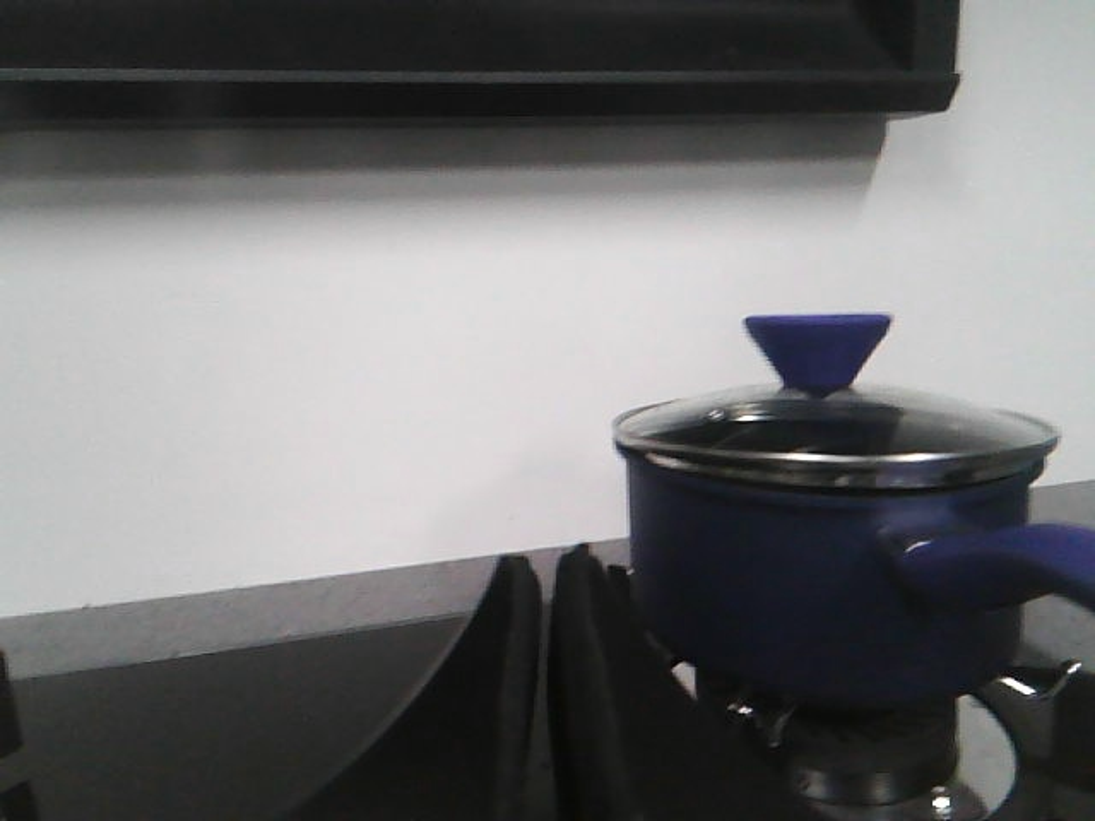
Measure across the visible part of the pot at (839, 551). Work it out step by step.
Physical size ≈ 14.6 cm
Edges: (630, 535), (1027, 486)
Apparent size = √((1027 - 630)² + (535 - 486)²) = 400 px
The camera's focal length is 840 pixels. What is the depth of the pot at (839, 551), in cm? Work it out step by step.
Depth = focal length × physical size / apparent size = 840 × 14.6 / 400 = 30.7 cm
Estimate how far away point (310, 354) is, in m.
0.557
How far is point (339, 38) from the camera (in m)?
0.489
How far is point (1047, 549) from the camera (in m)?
0.215
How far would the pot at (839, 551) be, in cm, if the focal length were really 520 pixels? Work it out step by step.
Depth = focal length × physical size / apparent size = 520 × 14.6 / 400 = 19.0 cm
